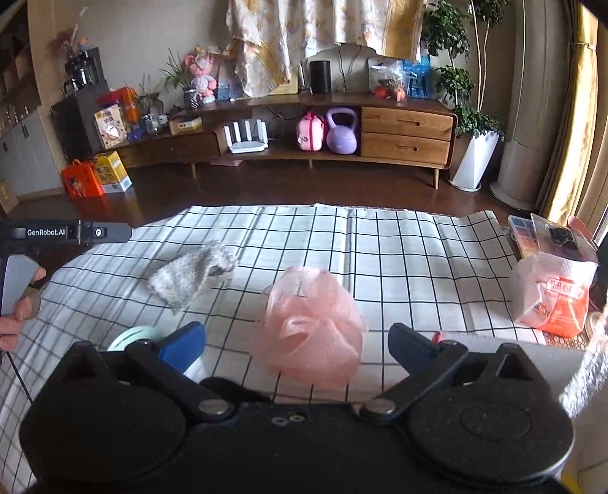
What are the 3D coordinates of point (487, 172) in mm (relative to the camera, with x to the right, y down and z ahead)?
(1219, -560, 1474)

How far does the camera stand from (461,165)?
1.365 metres

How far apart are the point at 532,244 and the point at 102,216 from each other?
2.152m

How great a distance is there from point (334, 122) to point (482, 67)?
0.952 metres

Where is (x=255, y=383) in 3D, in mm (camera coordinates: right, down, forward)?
(-47, 137, 288)

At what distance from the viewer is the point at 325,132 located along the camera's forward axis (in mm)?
1483

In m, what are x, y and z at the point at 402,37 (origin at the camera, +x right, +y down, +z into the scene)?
(0.567, -1.210, 1.115)

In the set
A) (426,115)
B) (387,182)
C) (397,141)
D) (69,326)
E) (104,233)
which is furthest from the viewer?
(387,182)

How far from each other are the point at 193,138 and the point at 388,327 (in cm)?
166.8

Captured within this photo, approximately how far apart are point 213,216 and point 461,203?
1.388 m

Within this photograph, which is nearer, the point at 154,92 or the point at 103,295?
the point at 103,295

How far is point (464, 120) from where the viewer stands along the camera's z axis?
1.153m

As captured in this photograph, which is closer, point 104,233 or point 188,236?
point 104,233

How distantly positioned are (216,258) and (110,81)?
2393mm

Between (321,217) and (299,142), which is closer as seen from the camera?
(321,217)

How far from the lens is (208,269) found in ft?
1.201

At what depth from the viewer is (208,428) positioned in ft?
0.162

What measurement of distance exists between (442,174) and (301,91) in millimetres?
1012

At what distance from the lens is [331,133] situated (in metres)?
1.439

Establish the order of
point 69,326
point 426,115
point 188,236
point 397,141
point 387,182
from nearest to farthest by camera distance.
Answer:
point 69,326 < point 188,236 < point 426,115 < point 397,141 < point 387,182

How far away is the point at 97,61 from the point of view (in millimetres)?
1433

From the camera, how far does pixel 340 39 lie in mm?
1180

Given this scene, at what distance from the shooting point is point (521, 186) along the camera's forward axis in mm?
1240
